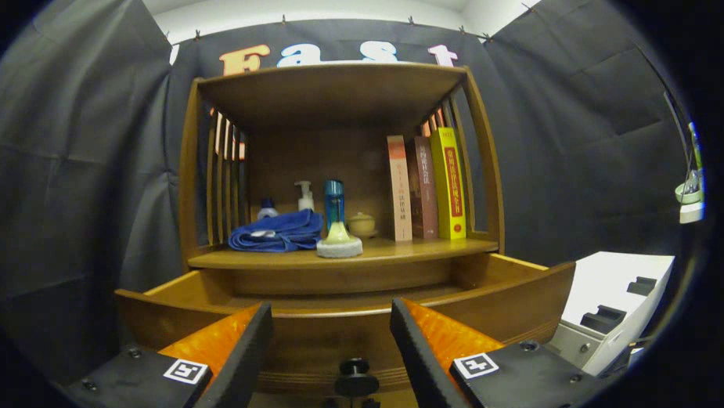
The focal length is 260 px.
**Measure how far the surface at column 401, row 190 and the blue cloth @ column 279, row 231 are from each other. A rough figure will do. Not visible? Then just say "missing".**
33 cm

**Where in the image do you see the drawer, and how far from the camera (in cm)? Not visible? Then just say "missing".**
column 342, row 319, 20 cm

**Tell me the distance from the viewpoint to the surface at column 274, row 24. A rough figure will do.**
132 cm

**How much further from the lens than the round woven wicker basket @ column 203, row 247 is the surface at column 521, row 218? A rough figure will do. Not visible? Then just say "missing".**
missing

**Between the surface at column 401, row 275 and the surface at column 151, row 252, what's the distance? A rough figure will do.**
112 cm

